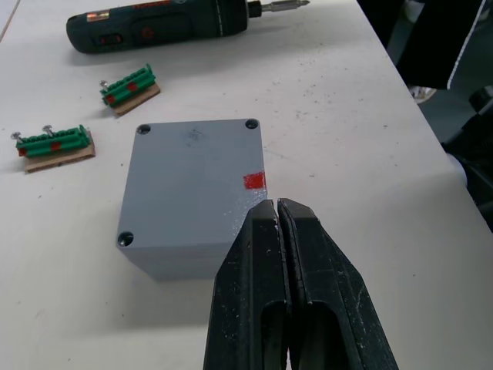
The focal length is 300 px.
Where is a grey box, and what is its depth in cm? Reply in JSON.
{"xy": [196, 179], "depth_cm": 15.3}
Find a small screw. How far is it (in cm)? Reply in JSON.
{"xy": [16, 136], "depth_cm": 21.1}
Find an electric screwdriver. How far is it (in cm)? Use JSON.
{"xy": [168, 21], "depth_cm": 27.6}
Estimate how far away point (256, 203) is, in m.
0.145
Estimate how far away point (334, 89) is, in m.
0.266
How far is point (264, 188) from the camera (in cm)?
15.0
